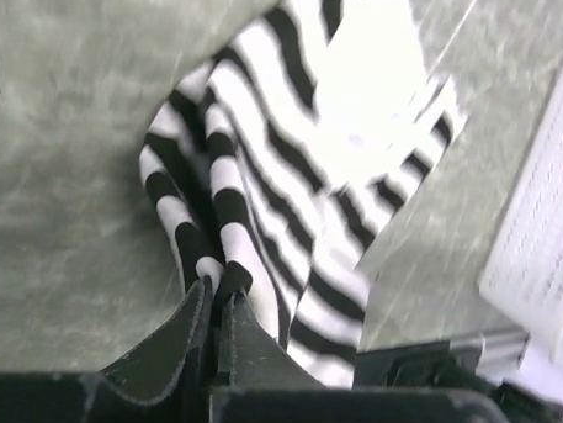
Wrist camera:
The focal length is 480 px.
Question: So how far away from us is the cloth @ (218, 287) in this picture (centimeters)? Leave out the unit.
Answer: 14.0

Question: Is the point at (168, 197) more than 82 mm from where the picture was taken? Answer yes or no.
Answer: yes

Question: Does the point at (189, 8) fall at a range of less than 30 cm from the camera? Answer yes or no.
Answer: yes

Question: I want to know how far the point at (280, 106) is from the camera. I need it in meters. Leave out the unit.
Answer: 0.292

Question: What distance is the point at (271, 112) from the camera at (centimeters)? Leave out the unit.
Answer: 28.8

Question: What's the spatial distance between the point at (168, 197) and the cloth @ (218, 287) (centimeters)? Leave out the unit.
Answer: 7.5

